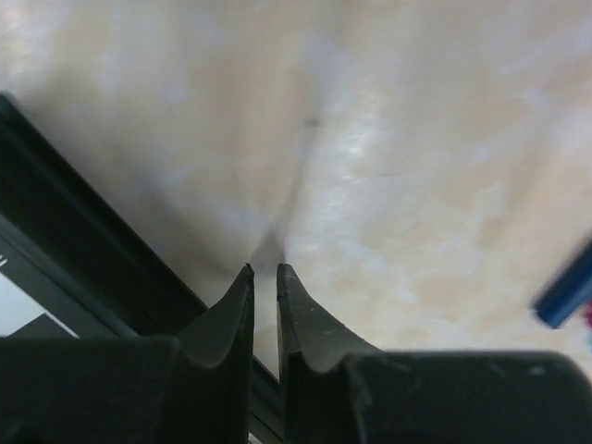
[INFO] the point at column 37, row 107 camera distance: 0.11 m
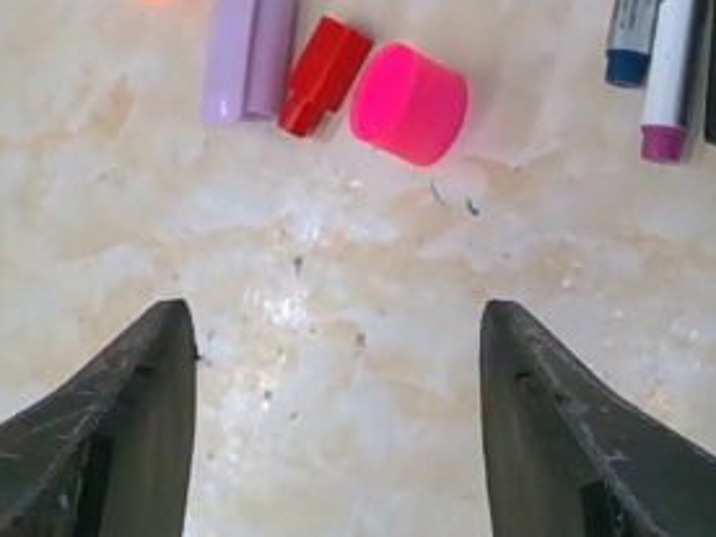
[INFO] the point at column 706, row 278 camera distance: 0.26 m
